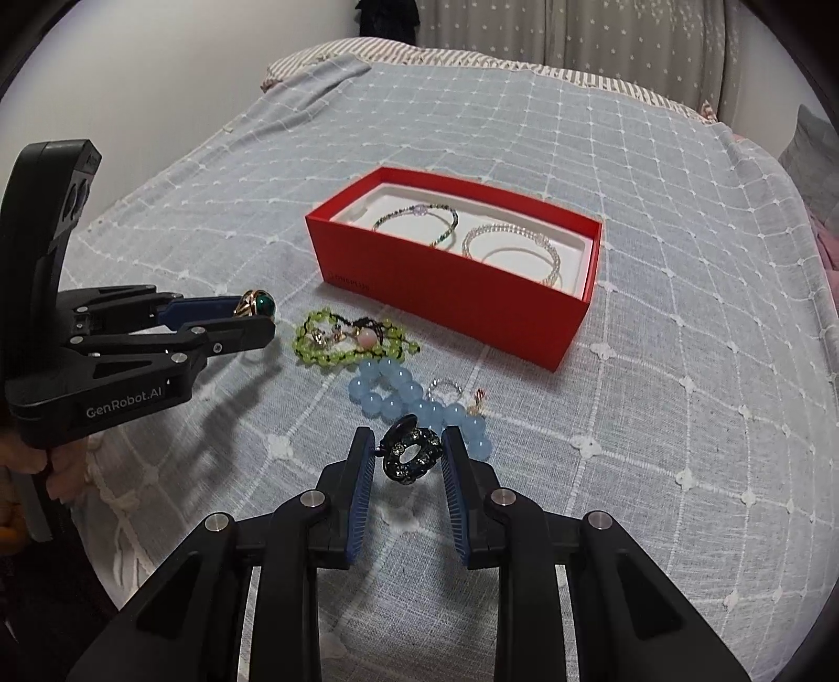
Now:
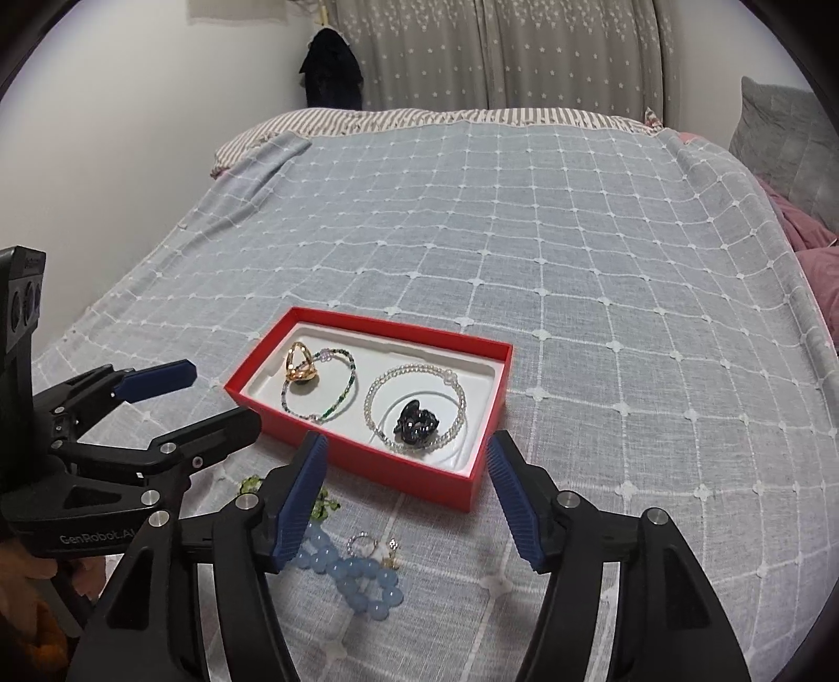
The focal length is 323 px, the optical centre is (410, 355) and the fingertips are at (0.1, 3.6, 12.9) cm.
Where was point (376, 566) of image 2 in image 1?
[462, 412]
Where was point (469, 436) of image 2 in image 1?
[566, 287]
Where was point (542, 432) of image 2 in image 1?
[615, 315]
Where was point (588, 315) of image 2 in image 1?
[644, 243]
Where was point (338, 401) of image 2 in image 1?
[436, 241]
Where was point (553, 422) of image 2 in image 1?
[623, 310]
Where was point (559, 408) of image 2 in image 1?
[627, 302]
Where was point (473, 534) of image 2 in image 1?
[560, 391]
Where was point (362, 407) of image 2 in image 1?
[460, 249]
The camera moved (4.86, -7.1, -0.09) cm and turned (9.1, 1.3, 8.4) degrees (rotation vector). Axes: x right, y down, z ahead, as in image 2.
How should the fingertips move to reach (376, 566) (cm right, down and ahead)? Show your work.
Same point in image 1: (462, 412)
Lens distortion: too large to triangulate
Estimated depth ≈ 15.8 cm
Right of the camera ≈ -2.0 cm
Down from the camera ≈ 12.2 cm
From the fingertips = (right, down, depth) - fingertips = (-2.0, 12.2, 15.8) - (0.1, 3.6, 12.9) = (-2.1, 8.6, 2.9) cm
Between the fingers? no
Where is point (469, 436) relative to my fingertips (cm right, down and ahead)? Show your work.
Same point in image 1: (566, 287)
Lens distortion: too large to triangulate
Estimated depth ≈ 17.6 cm
Right of the camera = (x - centre x) · depth / focal length = (469 - 410) · 17.6 / 323 = 3.2 cm
Down from the camera = (y - centre y) · depth / focal length = (436 - 355) · 17.6 / 323 = 4.4 cm
From the fingertips = (right, down, depth) - fingertips = (3.2, 4.4, 17.6) - (0.1, 3.6, 12.9) = (3.1, 0.8, 4.7) cm
Between the fingers? no
